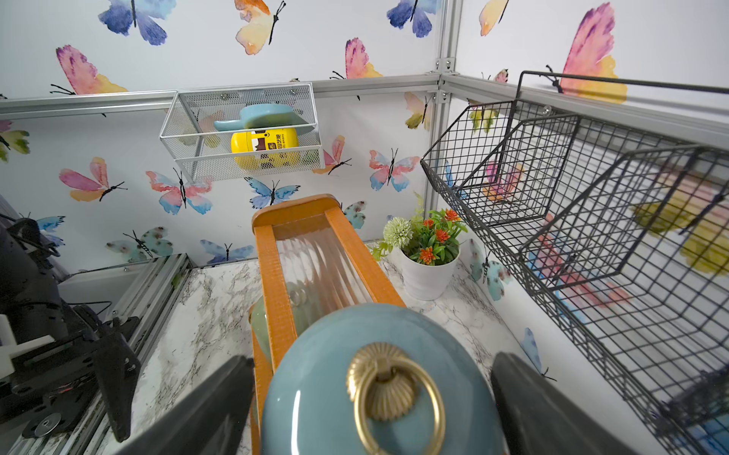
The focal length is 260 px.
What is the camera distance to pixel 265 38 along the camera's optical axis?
0.522 m

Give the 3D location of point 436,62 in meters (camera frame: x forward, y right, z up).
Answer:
(0.604, 0.167, 0.361)

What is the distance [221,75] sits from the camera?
1.761 feet

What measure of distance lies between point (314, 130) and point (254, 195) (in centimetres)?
31.1

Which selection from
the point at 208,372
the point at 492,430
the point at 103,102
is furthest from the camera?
the point at 103,102

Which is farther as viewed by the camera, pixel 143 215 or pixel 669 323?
pixel 143 215

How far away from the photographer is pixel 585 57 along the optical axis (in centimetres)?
31.2

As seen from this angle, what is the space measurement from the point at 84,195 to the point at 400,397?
851mm

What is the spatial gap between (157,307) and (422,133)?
74.9 cm

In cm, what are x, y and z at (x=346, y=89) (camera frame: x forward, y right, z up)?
(58.5, -4.6, 29.2)

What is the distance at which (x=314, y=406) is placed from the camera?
0.075 metres

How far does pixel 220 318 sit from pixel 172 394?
0.144 meters

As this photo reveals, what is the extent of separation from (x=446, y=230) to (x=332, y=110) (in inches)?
14.92

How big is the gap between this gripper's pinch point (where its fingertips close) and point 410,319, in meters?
0.024

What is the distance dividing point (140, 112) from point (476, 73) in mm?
706

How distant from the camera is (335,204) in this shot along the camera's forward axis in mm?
328

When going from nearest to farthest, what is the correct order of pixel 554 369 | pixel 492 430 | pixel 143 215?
pixel 492 430 < pixel 554 369 < pixel 143 215

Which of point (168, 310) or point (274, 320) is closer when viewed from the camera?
point (274, 320)

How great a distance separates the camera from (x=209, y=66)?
20.72 inches

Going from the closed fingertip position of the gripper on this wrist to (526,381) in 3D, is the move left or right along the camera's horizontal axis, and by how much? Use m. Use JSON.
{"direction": "right", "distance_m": 0.048}

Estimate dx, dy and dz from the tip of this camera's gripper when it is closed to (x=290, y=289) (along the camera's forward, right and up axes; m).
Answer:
(0.131, -0.068, -0.002)

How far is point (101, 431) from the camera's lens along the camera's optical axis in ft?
1.326

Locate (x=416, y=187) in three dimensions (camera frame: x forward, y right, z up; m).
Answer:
(0.752, 0.147, 0.104)

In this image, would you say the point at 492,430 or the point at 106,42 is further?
the point at 106,42

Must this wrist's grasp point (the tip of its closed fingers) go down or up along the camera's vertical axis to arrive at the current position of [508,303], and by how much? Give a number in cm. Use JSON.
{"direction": "down", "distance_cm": 9.3}

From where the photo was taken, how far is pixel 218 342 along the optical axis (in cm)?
50.5

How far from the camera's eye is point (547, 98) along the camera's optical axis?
13.15 inches
